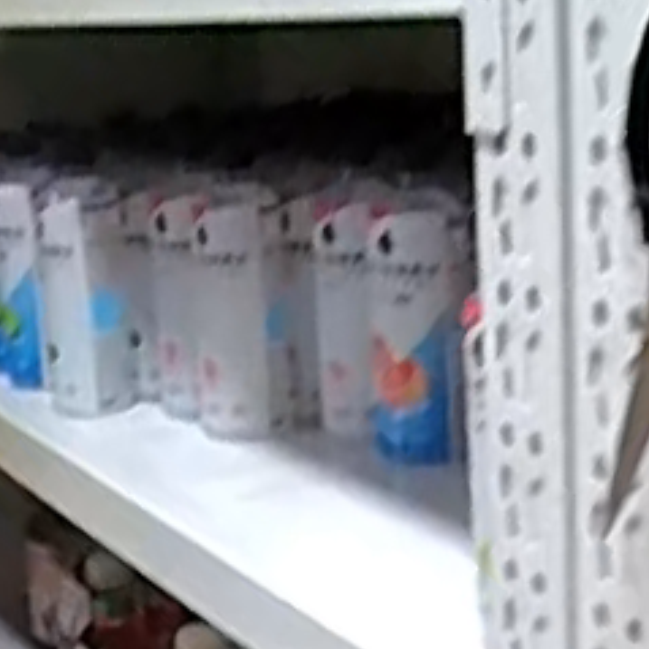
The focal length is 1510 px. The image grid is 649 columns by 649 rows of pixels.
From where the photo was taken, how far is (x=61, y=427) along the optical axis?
1.256 m

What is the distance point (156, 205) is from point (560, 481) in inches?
24.96

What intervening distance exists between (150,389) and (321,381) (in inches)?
6.88

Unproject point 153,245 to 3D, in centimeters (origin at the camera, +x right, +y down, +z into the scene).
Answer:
(-13.5, -6.2, 118.6)

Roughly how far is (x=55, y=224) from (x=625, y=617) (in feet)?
2.381

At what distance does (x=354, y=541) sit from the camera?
1.009 metres

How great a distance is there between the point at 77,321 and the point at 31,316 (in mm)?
96

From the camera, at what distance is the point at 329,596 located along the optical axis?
1015 millimetres

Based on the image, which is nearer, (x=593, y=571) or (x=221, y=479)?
(x=593, y=571)

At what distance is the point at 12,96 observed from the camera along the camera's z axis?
1342 millimetres

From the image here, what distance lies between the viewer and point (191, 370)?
118.1 centimetres

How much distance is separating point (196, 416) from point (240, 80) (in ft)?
1.424

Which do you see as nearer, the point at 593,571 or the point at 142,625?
the point at 593,571

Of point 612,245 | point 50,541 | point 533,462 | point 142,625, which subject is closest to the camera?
point 612,245

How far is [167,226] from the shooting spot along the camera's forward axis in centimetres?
116.1

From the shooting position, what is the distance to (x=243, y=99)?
1481 mm

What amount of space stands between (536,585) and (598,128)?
0.197 metres

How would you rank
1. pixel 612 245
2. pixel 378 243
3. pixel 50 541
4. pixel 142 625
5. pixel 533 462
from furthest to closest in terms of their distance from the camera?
pixel 50 541 → pixel 142 625 → pixel 378 243 → pixel 533 462 → pixel 612 245

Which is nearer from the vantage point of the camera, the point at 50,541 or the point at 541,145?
the point at 541,145

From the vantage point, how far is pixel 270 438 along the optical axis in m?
1.101

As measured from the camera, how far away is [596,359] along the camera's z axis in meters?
0.578

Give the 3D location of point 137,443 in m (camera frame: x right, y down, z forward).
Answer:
(-0.150, 0.096, 1.205)

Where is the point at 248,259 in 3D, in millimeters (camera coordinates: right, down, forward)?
(-55, -47, 1091)
